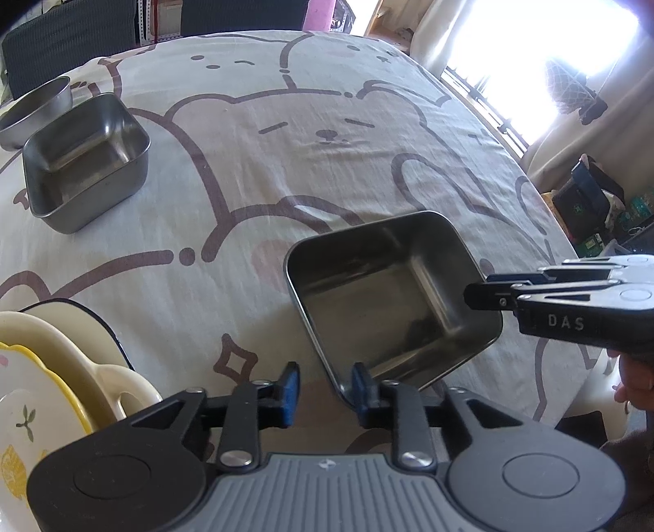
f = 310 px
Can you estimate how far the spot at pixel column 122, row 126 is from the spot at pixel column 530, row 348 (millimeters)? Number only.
454
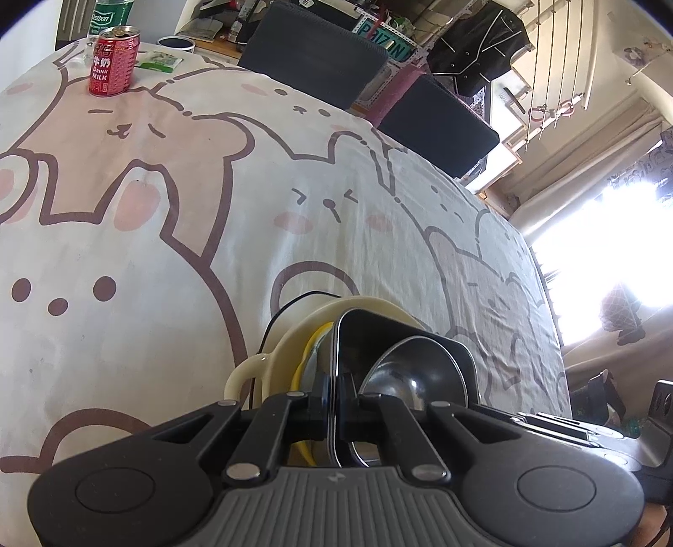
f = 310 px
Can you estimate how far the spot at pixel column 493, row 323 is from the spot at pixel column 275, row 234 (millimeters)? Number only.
384
